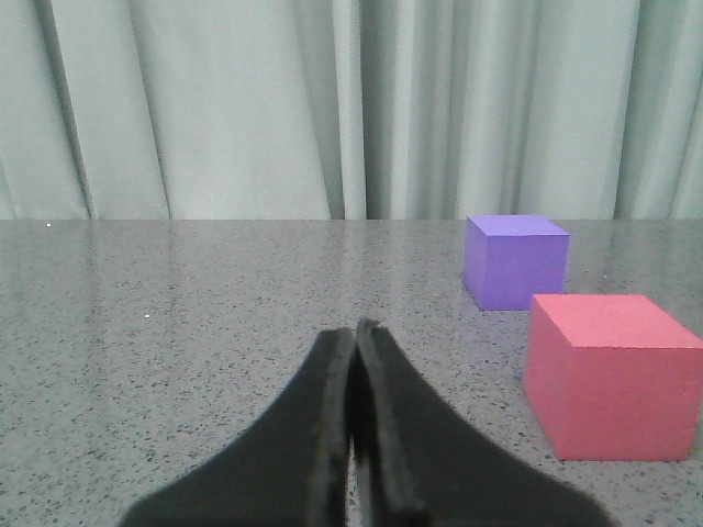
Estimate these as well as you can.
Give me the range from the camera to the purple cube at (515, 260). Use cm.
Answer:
The depth of the purple cube at (515, 260) is 40.0 cm.
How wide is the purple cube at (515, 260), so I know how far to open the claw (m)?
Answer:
Width-wise, the purple cube at (515, 260) comes in at 0.078 m.
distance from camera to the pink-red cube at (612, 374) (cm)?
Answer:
Measured from the camera, the pink-red cube at (612, 374) is 24.0 cm away.
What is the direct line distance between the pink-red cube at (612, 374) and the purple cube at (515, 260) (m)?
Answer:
distance from the pink-red cube at (612, 374) to the purple cube at (515, 260) is roughly 0.166 m
